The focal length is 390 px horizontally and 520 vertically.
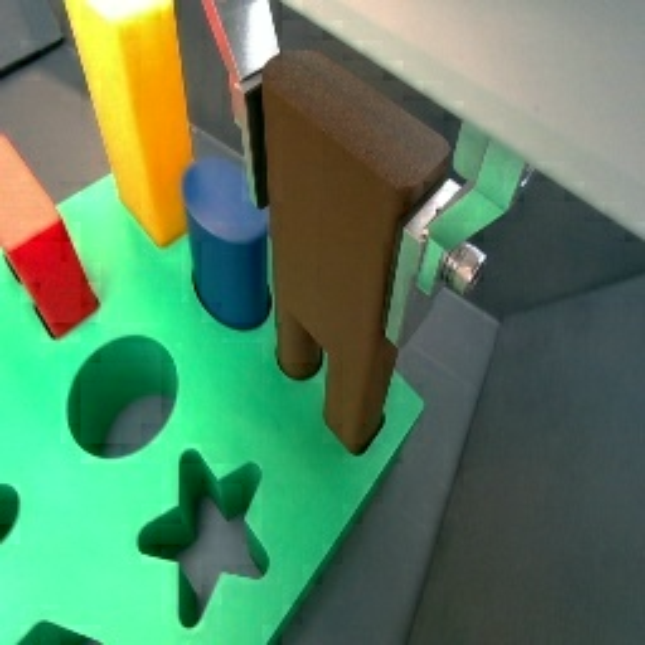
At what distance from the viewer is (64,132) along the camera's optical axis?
36.0 centimetres

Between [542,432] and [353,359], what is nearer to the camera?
[353,359]

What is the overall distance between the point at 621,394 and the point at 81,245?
1.011ft

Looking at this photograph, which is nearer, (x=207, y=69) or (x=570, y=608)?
(x=570, y=608)

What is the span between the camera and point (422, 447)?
25.0 centimetres

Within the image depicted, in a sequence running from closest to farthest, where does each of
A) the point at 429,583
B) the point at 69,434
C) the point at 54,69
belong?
the point at 69,434 → the point at 429,583 → the point at 54,69

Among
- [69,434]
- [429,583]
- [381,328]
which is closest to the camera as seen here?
[381,328]

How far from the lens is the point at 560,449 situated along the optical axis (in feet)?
0.669

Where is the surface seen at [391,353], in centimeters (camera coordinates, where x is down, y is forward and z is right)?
(1.0, 15.9, 3.1)

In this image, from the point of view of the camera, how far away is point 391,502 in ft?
0.762

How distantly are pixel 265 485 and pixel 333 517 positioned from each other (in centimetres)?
3.3

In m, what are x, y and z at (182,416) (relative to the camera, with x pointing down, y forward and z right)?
(0.035, 0.193, -0.065)

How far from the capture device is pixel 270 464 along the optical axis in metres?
0.186

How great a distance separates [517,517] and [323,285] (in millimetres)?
138

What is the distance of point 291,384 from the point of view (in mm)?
207

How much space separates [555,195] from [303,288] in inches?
7.43

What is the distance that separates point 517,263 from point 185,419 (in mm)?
235

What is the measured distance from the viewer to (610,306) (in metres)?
0.240

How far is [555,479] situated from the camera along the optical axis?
19.6cm

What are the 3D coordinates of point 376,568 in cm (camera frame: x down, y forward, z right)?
(10.2, 21.5, 3.4)

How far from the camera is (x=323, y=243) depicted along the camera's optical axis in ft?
0.458

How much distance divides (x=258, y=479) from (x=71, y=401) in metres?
0.098

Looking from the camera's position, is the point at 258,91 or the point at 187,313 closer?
the point at 258,91
